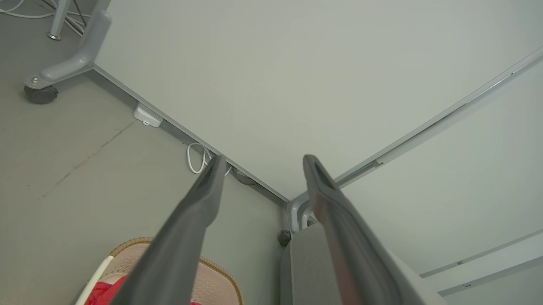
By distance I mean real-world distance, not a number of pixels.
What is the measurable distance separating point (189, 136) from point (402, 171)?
0.876 metres

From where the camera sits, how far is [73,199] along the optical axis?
459mm

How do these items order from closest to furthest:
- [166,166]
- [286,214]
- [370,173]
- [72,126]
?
[72,126] < [166,166] < [370,173] < [286,214]

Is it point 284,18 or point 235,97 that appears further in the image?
point 235,97

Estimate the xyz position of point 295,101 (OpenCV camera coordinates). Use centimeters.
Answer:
(7.8, -15.1, 69.7)

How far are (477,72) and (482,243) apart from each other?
3.663 feet

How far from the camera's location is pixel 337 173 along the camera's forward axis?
87.6cm

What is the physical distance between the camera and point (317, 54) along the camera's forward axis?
0.610 m

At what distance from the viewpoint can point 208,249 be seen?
631 millimetres

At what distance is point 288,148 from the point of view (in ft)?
2.656

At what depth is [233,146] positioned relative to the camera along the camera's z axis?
0.810m

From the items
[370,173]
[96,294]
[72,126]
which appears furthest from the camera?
[370,173]

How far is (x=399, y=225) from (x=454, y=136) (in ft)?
1.808

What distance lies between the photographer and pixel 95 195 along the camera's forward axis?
0.498m

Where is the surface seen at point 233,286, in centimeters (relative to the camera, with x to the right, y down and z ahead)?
(-8.4, 31.0, 44.9)

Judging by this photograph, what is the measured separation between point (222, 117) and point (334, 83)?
39.7 cm

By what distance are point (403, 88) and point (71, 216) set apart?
3.158 feet

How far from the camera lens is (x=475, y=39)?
56.4 centimetres

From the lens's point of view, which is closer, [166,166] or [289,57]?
[289,57]

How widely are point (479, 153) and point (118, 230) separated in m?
1.241

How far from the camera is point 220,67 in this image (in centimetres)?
63.8

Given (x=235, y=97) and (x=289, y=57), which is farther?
(x=235, y=97)

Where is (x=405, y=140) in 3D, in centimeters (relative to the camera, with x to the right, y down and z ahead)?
(50.8, -2.0, 77.8)
